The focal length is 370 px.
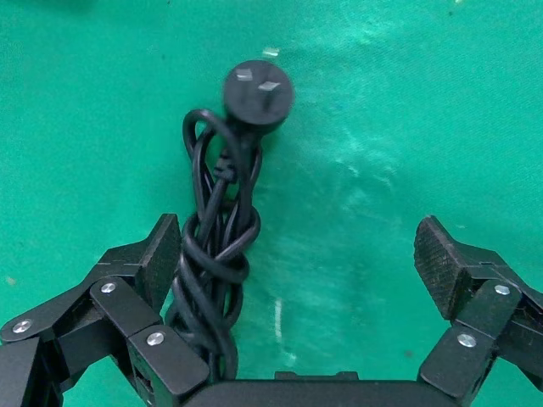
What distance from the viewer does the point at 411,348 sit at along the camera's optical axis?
0.692ft

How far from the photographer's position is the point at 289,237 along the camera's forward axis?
0.708ft

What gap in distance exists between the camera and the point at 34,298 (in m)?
0.21

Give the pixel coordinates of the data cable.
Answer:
(218, 245)

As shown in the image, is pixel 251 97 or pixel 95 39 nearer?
pixel 251 97

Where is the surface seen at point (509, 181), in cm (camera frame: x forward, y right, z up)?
(21.2, 13.9, 1.3)

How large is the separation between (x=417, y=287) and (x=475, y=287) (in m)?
0.10

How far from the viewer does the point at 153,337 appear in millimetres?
86

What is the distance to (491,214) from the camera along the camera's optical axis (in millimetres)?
212

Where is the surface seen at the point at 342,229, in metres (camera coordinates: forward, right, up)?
(0.216, 0.041, -0.015)

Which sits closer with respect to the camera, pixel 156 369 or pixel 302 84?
pixel 156 369

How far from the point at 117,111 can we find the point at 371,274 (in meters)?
0.18

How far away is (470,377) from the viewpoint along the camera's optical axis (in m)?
0.07

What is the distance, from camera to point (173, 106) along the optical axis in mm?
218

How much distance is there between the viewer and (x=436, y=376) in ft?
0.24

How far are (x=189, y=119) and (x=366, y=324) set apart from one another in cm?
15.3

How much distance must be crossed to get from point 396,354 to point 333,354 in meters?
0.04

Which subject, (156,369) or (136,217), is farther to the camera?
(136,217)
